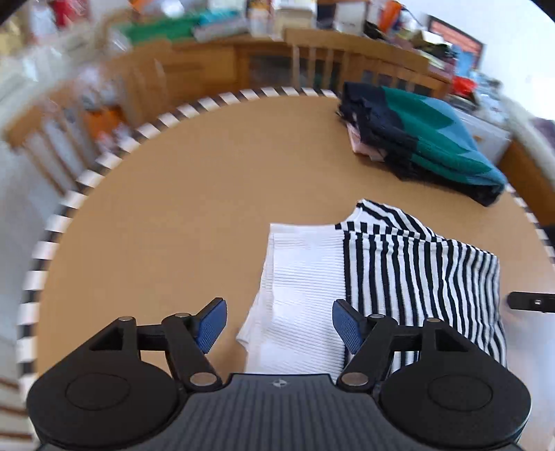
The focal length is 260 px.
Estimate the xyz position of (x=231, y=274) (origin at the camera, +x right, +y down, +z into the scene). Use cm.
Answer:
(-3.9, 2.8, 20.3)

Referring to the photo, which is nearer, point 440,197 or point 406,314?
point 406,314

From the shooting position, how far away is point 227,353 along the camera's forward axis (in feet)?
0.550

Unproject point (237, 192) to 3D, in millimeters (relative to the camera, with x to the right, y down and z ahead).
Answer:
(-44, -48, 255)

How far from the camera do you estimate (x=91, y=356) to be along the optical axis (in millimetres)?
56

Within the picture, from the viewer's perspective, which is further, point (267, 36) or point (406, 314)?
point (267, 36)

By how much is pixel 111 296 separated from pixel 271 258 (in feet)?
0.472

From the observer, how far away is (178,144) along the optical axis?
11.86 inches

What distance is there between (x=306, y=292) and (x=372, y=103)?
30.4cm

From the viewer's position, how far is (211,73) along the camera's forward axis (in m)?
0.751

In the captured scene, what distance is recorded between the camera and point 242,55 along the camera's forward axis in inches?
27.94

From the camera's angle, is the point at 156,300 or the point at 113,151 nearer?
the point at 156,300

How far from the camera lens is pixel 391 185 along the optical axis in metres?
0.282

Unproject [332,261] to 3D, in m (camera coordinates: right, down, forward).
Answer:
(0.043, 0.018, 0.216)

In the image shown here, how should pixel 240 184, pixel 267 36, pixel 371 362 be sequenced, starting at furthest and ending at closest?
pixel 267 36 → pixel 240 184 → pixel 371 362

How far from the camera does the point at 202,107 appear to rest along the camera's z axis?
36.8 centimetres

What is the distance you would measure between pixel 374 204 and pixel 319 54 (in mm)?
705

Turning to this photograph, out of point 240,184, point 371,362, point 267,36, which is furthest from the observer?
point 267,36

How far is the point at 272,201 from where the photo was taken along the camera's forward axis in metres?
0.250

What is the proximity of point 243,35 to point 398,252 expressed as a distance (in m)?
0.837

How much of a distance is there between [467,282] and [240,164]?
27.9cm

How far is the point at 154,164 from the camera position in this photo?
0.278 metres

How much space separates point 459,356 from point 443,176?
0.332 meters
